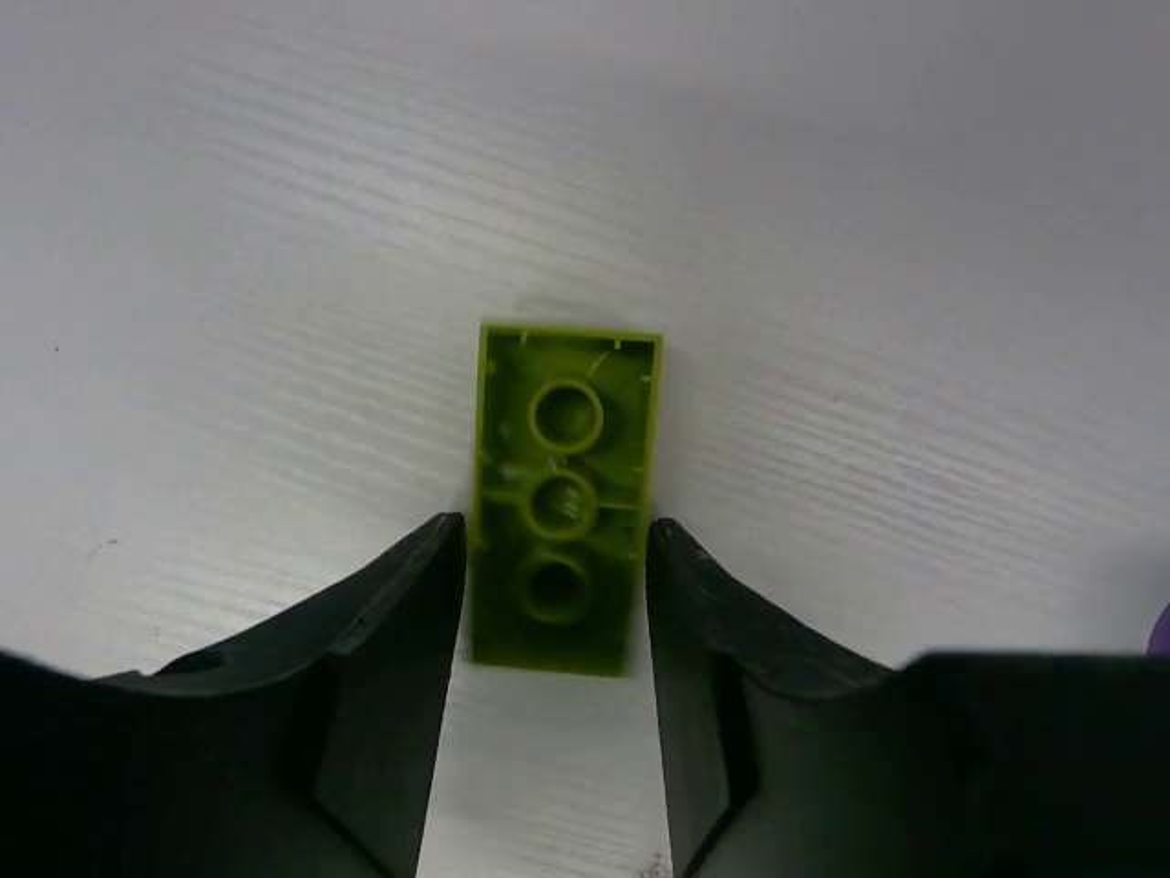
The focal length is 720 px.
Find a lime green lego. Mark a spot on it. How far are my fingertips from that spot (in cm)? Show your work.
Where the fingertips would meet: at (551, 531), depth ≈ 14.9 cm
Lime green lego: at (567, 394), depth ≈ 12.7 cm
Forward = object depth - fingertip depth = 12.7 - 14.9 = -2.2 cm
Right of the fingertips ≈ 0.4 cm
Down from the fingertips ≈ -2.7 cm
Total distance = √(forward² + right² + down²) = √((-2.2)² + 0.4² + (-2.7)²) = 3.5 cm
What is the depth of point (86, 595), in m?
0.152
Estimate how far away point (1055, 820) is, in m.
0.030
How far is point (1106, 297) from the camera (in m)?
0.139
